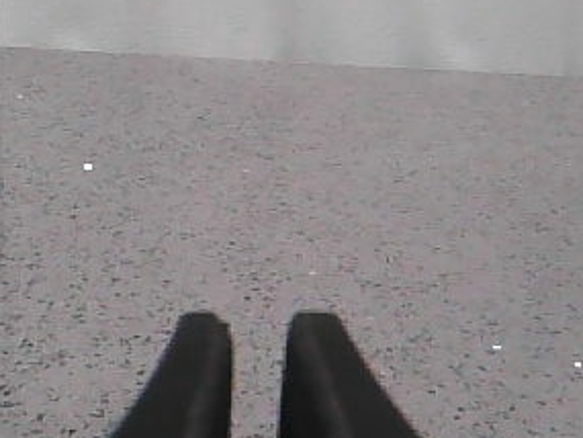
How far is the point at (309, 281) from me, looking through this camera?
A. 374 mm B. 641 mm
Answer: A.
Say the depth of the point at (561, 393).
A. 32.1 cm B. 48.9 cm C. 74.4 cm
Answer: A.
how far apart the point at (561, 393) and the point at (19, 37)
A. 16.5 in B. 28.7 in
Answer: A.
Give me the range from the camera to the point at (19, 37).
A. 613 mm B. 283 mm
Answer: A.
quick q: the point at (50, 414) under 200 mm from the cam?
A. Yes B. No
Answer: B.
